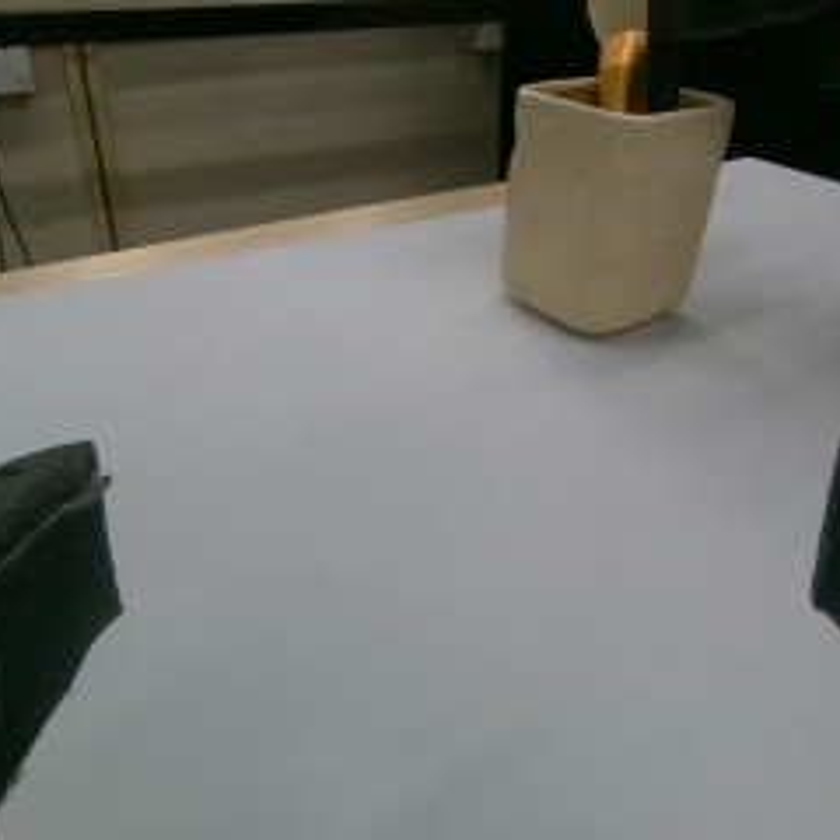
What's the cup's width in millimeters? Number only.
99
How far from the camera would you say the cup is in millimeters? Number only.
338
